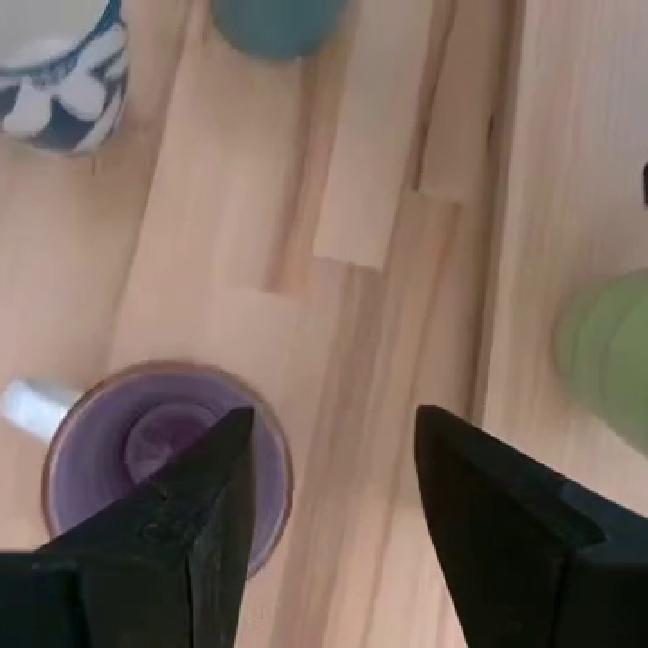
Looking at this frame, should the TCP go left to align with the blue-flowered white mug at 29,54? Yes.
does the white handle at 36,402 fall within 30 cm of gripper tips Yes.
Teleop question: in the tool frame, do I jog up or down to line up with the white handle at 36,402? down
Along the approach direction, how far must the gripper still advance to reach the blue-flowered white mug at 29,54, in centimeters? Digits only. 12.8
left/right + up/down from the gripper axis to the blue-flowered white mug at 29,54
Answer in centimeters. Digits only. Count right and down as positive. [-10.2, -7.4]
